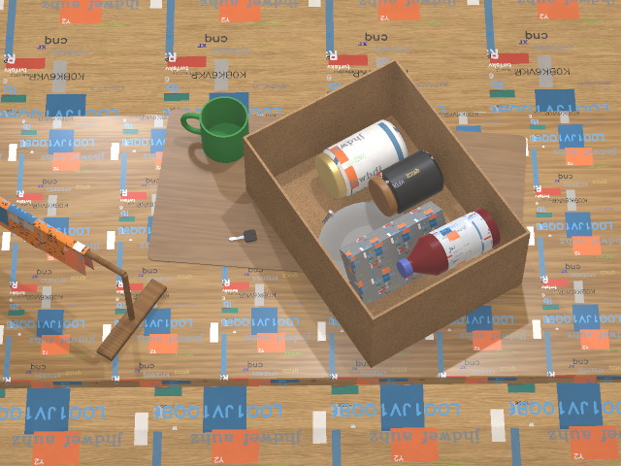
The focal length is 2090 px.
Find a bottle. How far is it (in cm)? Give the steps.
Position in the image: (451, 245)
Edges: (398, 271), (495, 223)
Apparent size = sqrt((495 - 398)^2 + (271 - 223)^2) = 108 px
Actual size ≈ 17.8 cm
Depth = focal length * actual size / apparent size = 2090 * 17.8 / 108 = 344.5 cm
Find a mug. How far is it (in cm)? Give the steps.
Position in the image: (220, 128)
Edges: (206, 103), (237, 159)
Apparent size = sqrt((237 - 206)^2 + (159 - 103)^2) = 64 px
Actual size ≈ 11.1 cm
Depth = focal length * actual size / apparent size = 2090 * 11.1 / 64 = 362.5 cm
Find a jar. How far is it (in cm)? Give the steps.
Position in the image: (406, 183)
Edges: (375, 200), (438, 166)
Apparent size = sqrt((438 - 375)^2 + (200 - 166)^2) = 72 px
Actual size ≈ 12.1 cm
Depth = focal length * actual size / apparent size = 2090 * 12.1 / 72 = 351.2 cm
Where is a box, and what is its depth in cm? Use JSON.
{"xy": [385, 250], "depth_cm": 341.1}
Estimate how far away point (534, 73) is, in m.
4.863
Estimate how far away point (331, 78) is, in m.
4.859
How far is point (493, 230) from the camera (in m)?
3.416
